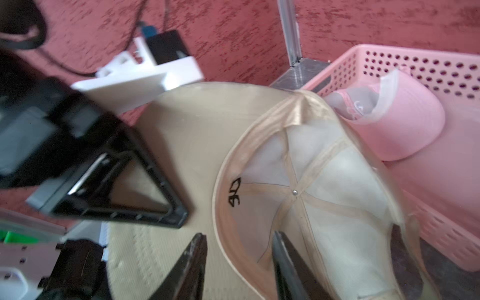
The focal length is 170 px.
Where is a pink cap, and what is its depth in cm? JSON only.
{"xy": [404, 123], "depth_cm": 29.8}
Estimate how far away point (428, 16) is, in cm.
31.8
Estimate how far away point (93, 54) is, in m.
0.40
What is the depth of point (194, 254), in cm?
8.0
